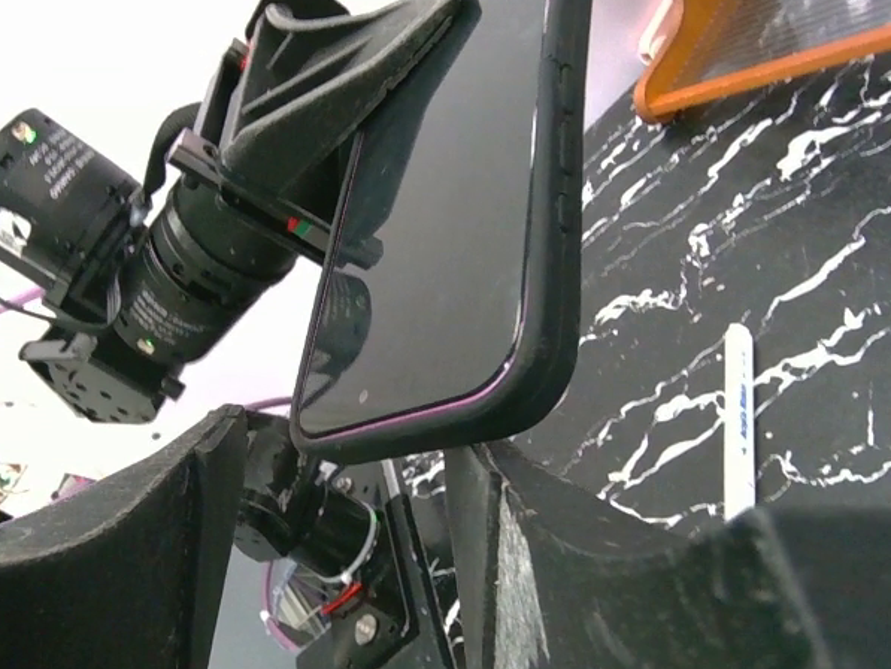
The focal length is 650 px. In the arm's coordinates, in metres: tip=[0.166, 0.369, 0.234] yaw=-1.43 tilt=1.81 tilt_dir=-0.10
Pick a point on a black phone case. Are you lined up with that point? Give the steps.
Black phone case: pixel (451, 426)
Spot straight below the gripper: (341, 419)
Gap right in the picture ≈ 0.031 m
Gap up in the picture ≈ -0.032 m
Picture right, in the arm's axes = (cos(yaw), sin(yaw)) = (cos(-1.43), sin(-1.43)) = (0.140, -0.990)
Picture up, in the arm's axes = (-sin(yaw), cos(yaw)) = (0.990, 0.140)
Move = gap right · picture right + gap up · picture up = 0.031 · (0.140, -0.990) + (-0.032) · (0.990, 0.140) = (-0.027, -0.035) m
Target = tip + move = (0.166, 0.369) + (-0.027, -0.035) = (0.139, 0.334) m
Length of the move = √((-0.027)² + (-0.035)²) = 0.044 m
Lined up (within 0.02 m)? 0.044 ≥ 0.02, so no
